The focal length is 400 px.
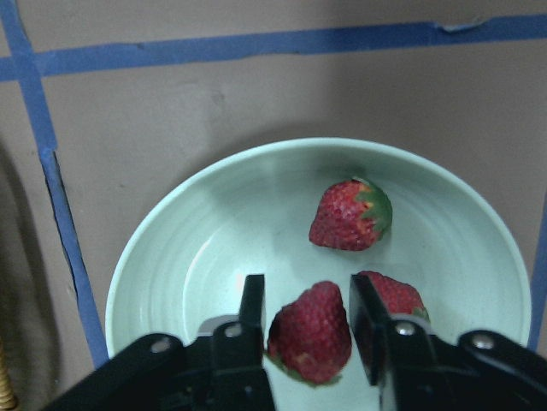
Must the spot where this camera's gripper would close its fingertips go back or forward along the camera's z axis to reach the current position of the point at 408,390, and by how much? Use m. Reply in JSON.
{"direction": "back", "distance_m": 0.079}

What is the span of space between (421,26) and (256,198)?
10.1 centimetres

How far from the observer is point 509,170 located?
18.9 cm

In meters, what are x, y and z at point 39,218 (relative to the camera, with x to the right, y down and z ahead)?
(-0.118, 0.007, 0.196)

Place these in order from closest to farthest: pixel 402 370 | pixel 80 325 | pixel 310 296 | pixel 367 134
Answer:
pixel 402 370, pixel 310 296, pixel 367 134, pixel 80 325

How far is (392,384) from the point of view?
3.53 inches

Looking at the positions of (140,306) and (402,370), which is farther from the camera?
(140,306)

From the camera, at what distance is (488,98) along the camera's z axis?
177 mm

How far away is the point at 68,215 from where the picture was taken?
19.5cm

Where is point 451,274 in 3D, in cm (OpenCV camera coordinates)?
(8.3, 3.4, 19.4)

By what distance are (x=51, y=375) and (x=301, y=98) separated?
0.681 feet

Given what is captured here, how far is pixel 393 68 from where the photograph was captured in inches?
6.81

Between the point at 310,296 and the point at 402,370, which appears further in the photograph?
the point at 310,296

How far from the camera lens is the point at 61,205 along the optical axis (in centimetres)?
19.3

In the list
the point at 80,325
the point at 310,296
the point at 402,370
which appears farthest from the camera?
the point at 80,325

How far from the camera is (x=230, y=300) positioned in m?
0.203

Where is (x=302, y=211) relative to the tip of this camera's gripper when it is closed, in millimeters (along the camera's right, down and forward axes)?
(-1, -35, 27)

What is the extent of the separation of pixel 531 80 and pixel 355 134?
0.080 meters

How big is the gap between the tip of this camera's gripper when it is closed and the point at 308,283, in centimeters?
4.2

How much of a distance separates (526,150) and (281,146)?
0.382 feet

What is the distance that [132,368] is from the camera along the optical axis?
0.096m

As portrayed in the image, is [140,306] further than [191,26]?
Yes

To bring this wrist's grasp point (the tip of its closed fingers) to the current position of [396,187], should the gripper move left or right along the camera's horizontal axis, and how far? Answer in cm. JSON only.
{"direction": "right", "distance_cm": 4.0}

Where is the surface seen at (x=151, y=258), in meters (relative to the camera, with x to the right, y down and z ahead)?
(-0.059, 0.025, 0.183)

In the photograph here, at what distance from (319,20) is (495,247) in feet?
0.410

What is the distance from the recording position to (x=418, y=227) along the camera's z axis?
0.611 ft

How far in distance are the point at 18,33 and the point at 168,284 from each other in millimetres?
127
